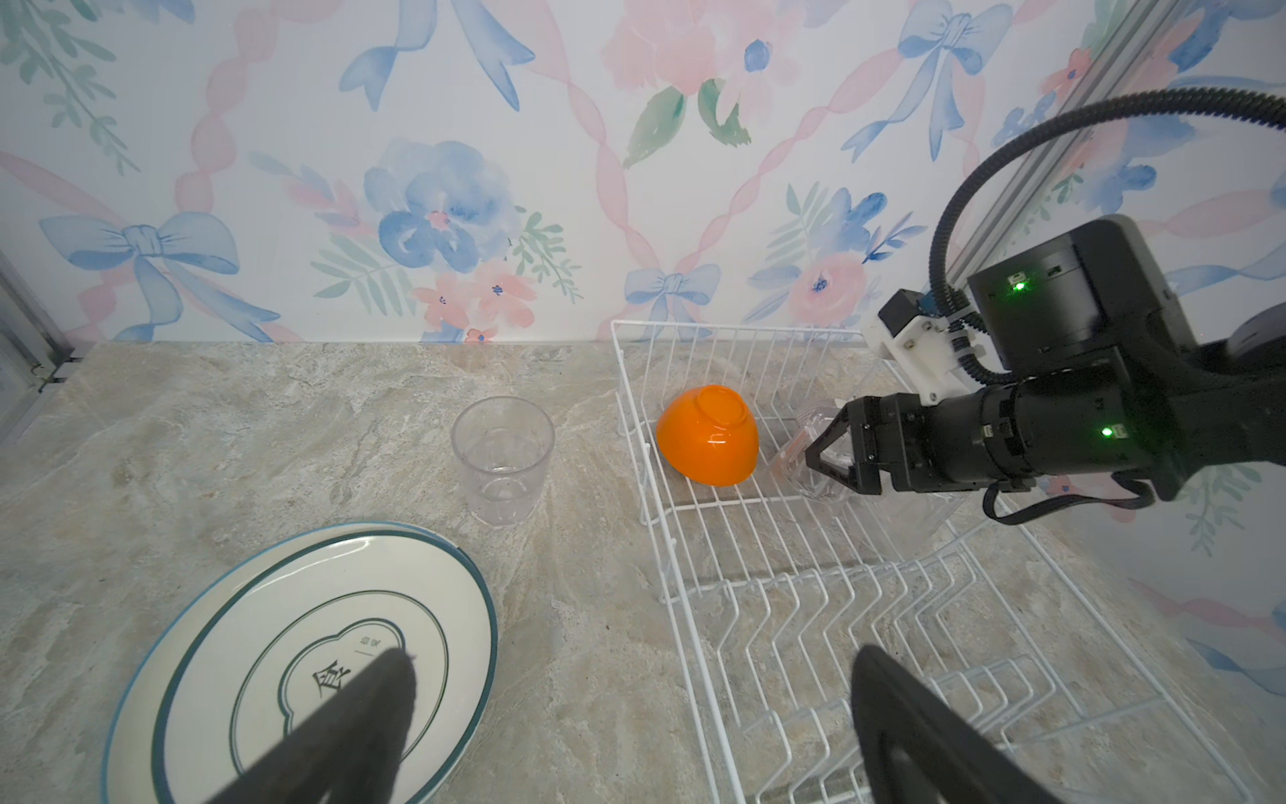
Question: To reach the orange bowl at (707, 433), does the plate at (359, 590) need to go left or right, judging by the image?
Answer: right

Question: Quick one: the orange bowl at (707, 433) narrower than 200 mm? Answer yes or no.
Answer: Yes.

Question: Quick one: in the image, is the orange bowl at (707, 433) down or up from the plate at (359, 590)?
Answer: up

